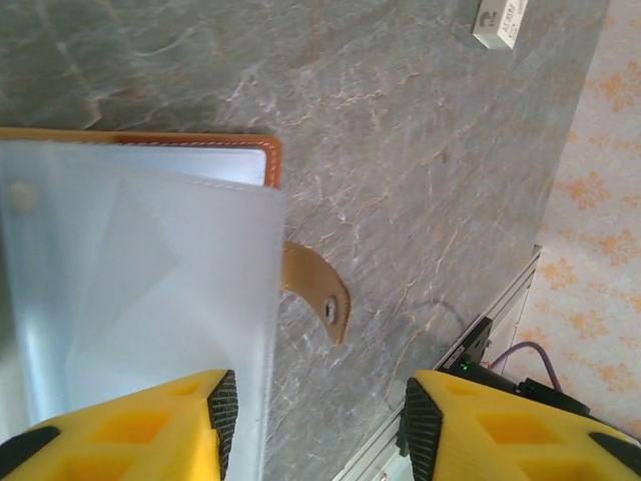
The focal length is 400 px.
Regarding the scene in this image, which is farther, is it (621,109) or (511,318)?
(511,318)

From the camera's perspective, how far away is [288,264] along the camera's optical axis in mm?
156

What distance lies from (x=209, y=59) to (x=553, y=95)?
398 mm

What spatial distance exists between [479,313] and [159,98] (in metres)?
0.450

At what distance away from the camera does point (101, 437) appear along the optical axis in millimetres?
65

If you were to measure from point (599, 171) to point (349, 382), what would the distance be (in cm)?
48.8

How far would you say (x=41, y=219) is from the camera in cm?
8.8

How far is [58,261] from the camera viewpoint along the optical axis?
94 millimetres

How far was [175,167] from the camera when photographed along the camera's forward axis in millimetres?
109

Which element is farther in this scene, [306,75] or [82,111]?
[306,75]

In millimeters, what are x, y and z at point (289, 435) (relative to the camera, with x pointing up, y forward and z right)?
(-111, 225, -15)

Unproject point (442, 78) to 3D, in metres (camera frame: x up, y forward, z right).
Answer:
(0.090, 0.217, 0.070)

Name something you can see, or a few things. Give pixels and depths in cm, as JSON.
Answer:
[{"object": "small white tag", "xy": [498, 20], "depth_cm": 21.5}]

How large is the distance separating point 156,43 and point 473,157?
0.245 m

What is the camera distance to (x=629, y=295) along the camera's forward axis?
557 millimetres

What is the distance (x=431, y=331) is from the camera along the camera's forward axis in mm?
352

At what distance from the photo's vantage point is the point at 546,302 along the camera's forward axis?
644 mm

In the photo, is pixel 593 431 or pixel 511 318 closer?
pixel 593 431
